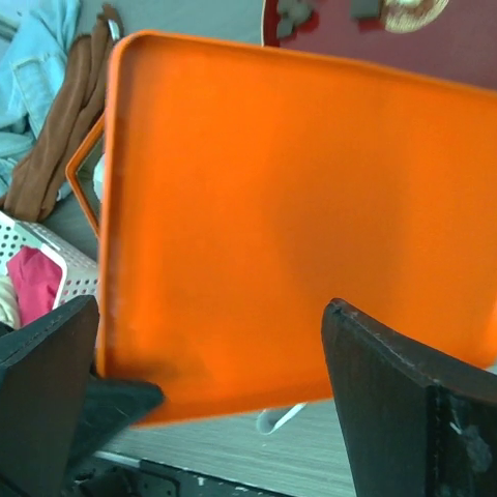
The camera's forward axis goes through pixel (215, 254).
Estimate the orange lid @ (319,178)'s position minus the fingertip point, component-wise along the camera axes x forward, y left, z up, in centimetres. (8.2, -5.7, 5.7)
